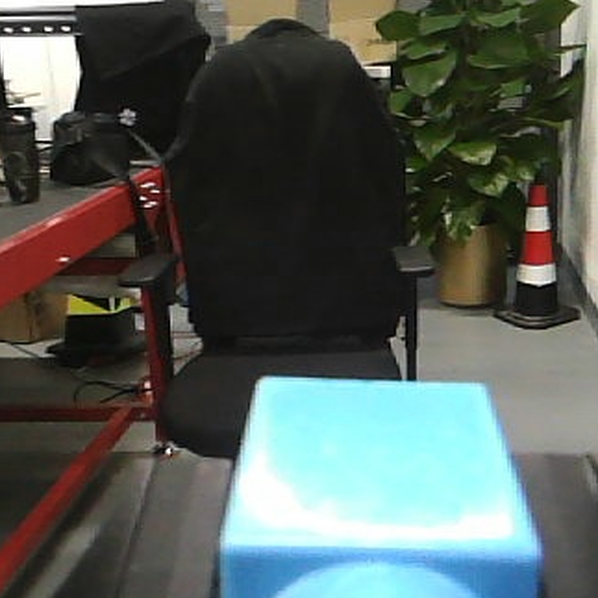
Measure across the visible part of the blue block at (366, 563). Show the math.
Real size ~ 2.7 cm
Edges: (221, 563), (539, 563)
Size in the image = 539 - 221 = 318 px
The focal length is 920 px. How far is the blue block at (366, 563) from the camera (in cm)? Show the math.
Depth = focal length * real size / size in the image = 920 * 2.7 / 318 = 7.8 cm
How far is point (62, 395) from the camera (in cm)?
283.2
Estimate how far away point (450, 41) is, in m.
3.161
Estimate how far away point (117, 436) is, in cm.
235.0
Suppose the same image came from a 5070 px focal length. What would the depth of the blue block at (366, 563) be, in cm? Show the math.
Depth = focal length * real size / size in the image = 5070 * 2.7 / 318 = 43.0 cm
